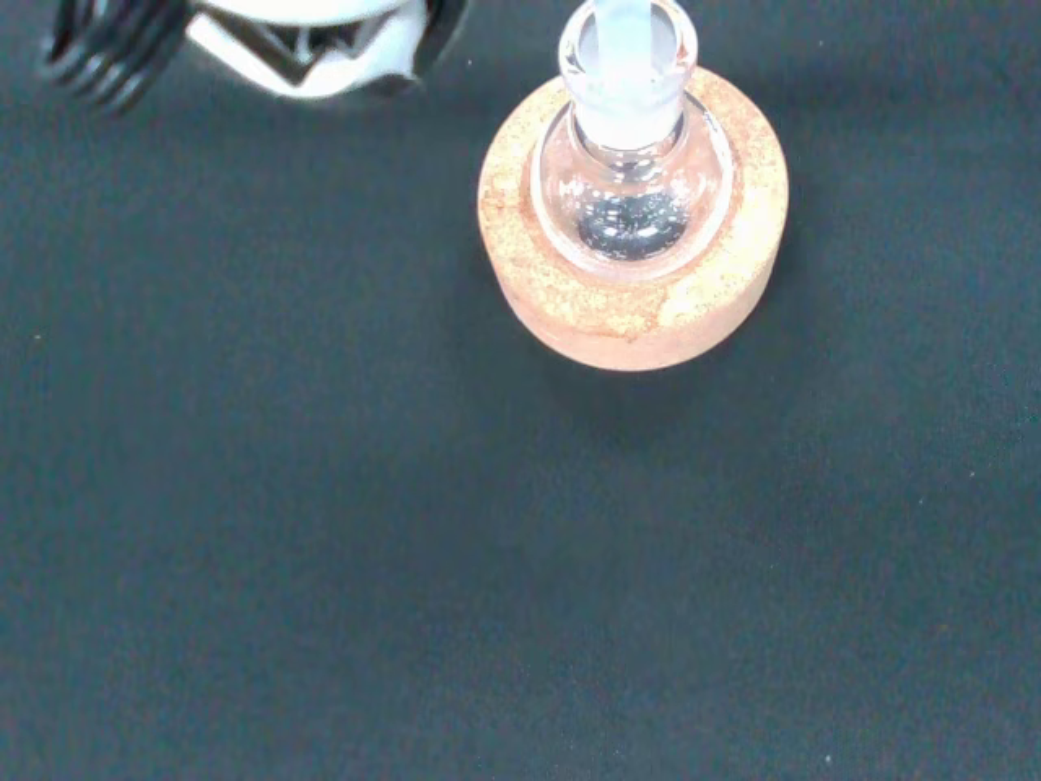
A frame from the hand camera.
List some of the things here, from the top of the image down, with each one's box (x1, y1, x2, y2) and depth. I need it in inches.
- clear glass flask: [530, 0, 734, 281], 9.3 in
- cork ring stand: [478, 68, 789, 371], 9.6 in

